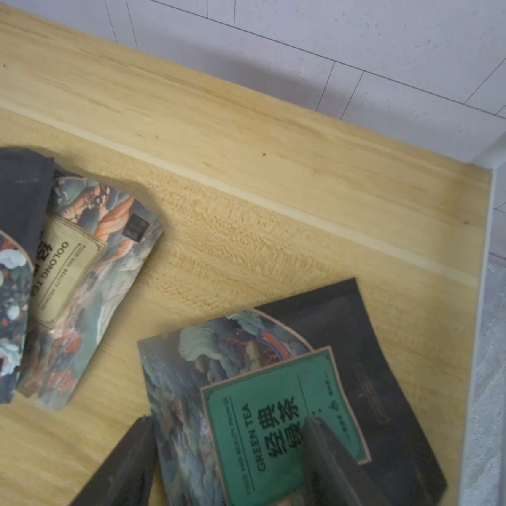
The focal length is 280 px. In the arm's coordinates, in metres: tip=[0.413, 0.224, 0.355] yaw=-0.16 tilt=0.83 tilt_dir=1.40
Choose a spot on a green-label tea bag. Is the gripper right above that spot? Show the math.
Green-label tea bag: pixel (274, 394)
Spot straight below the gripper: (229, 430)
Gap right in the picture ≈ 0.015 m
Gap up in the picture ≈ 0.010 m
Picture right, in the arm's axes = (cos(yaw), sin(yaw)) = (cos(-0.16), sin(-0.16)) = (0.987, -0.159)
Picture up, in the arm's axes = (-sin(yaw), cos(yaw)) = (0.159, 0.987)
Move = gap right × picture right + gap up × picture up = 0.015 × (0.987, -0.159) + 0.010 × (0.159, 0.987) = (0.016, 0.007) m
New position = tip + move = (0.413, 0.224) + (0.016, 0.007) = (0.429, 0.231) m
Distance to move = √(0.016² + 0.007²) = 0.017 m
Lined up (within 0.02 m)? 0.017 < 0.02, so yes
